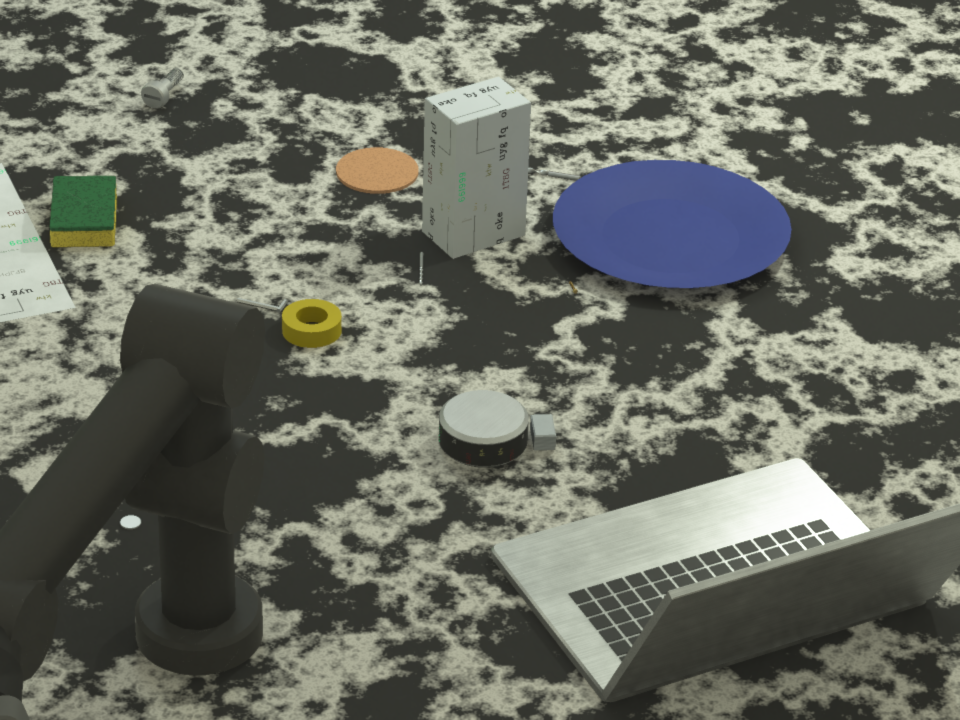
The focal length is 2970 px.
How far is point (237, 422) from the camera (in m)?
2.854
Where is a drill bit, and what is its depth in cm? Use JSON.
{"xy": [555, 174], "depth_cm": 323.4}
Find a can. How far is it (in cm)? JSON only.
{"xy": [483, 428], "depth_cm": 279.8}
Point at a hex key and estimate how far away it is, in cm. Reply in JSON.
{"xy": [263, 305], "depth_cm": 301.2}
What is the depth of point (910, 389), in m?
2.931
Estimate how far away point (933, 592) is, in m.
2.641
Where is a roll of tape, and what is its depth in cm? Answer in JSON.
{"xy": [311, 331], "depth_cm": 295.0}
